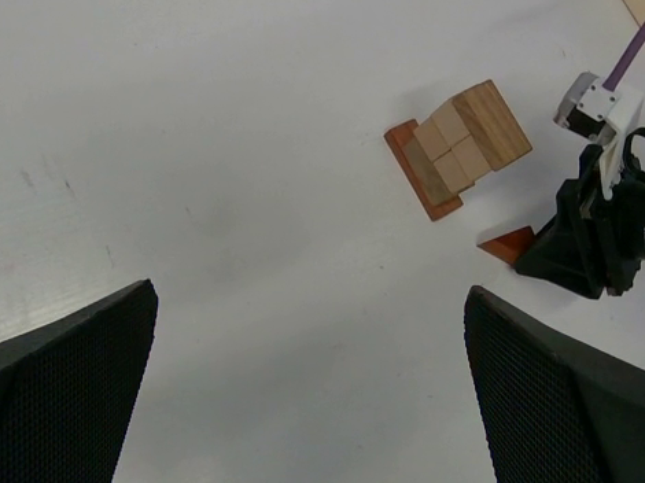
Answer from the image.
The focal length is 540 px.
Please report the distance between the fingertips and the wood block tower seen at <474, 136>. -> The wood block tower seen at <474, 136> is located 0.272 m from the end effector's fingertips.
